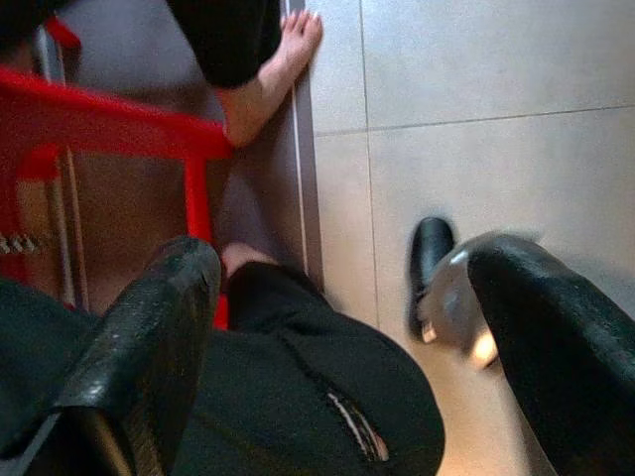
So which is further, the spot at <293, 80> or the spot at <581, 331>? Answer in a sentence. The spot at <293, 80> is further away.
Between the spot at <413, 23> and the spot at <153, 350>, what's closest to the camera? Tell me briefly. The spot at <153, 350>.
Estimate the true distance between the spot at <413, 23> and the spot at <293, 80>. Use mm. No need to be exact. Tell me briefly. Straight line: 199 mm.
What distance is the spot at <530, 198> from the camera at? Use mm. No need to be exact. Answer in a sentence. It's about 582 mm away.
Report the depth value at the spot at <434, 84>. Use mm. No need to be exact. Tell me briefly. Somewhere near 609 mm.
Report the depth value at the spot at <613, 98>. Use mm. No need to be exact. Tell me briefly. 561 mm or so.
how far away is the spot at <613, 98> from the spot at <581, 331>
Use mm. No need to be exact. Tell me briefly. About 648 mm, straight-line.
